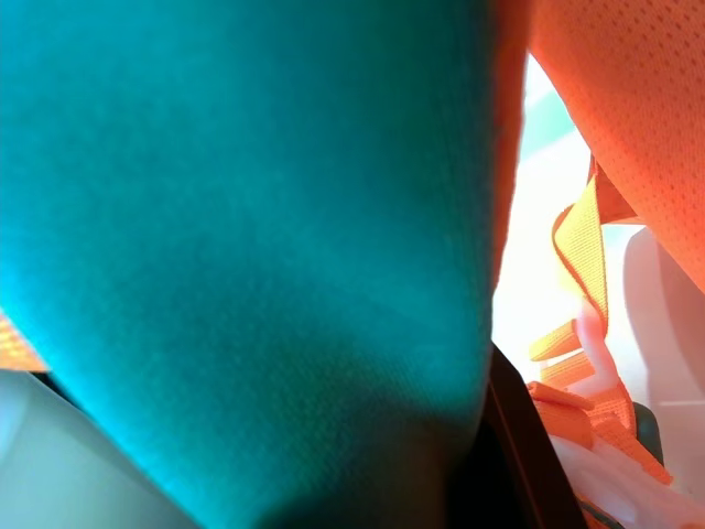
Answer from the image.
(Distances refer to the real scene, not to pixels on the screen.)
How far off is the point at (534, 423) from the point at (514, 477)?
0.010 m

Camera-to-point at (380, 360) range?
0.056 m

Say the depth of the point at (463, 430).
0.062 m

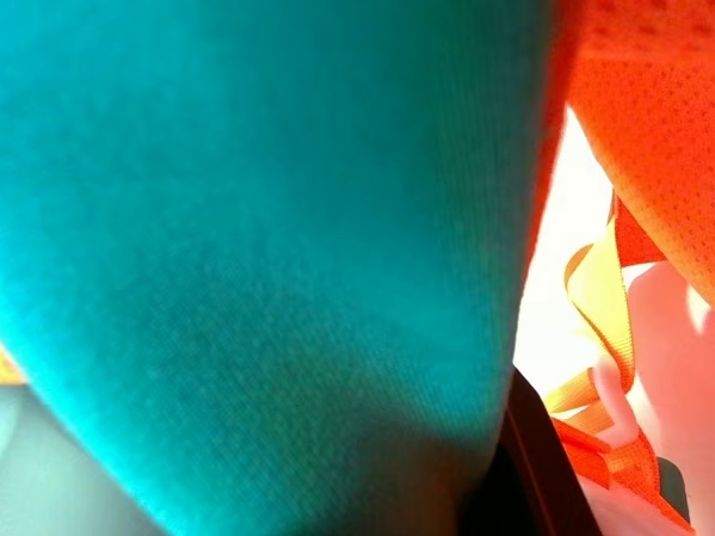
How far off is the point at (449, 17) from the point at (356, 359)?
0.038 m

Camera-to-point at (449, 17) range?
0.048 m

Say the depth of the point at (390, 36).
0.047 m

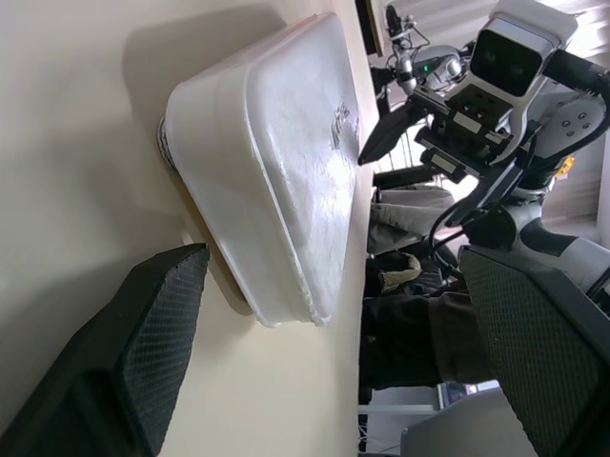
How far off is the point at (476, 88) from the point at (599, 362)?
0.210 m

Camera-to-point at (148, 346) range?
0.064 m

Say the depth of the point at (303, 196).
0.103 m

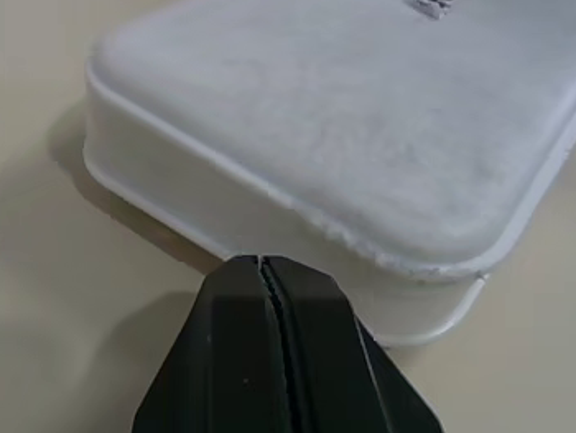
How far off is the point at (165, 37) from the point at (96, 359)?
0.058 m

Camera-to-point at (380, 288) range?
0.102 m

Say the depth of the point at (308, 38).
0.127 m

